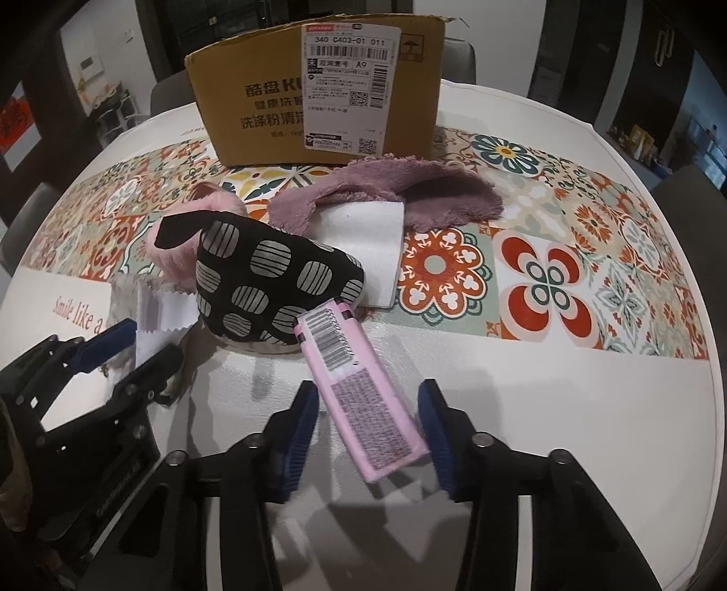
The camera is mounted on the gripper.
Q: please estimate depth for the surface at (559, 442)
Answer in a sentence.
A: The camera's distance to the surface at (559, 442) comes out to 12.6 cm.
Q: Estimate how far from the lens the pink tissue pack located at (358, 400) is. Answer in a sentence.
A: From where the picture was taken, the pink tissue pack located at (358, 400) is about 9.6 cm away.
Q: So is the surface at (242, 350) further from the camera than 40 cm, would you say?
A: no
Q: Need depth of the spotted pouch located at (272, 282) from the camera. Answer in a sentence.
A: The spotted pouch located at (272, 282) is at a depth of 12.1 cm.
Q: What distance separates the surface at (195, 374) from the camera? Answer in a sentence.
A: The depth of the surface at (195, 374) is 15.2 cm.
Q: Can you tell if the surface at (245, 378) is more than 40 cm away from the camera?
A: no
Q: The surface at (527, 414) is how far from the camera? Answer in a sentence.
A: The surface at (527, 414) is at a depth of 13.6 cm.
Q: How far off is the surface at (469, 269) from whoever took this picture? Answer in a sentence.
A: By my estimate, the surface at (469, 269) is 18.2 cm from the camera.
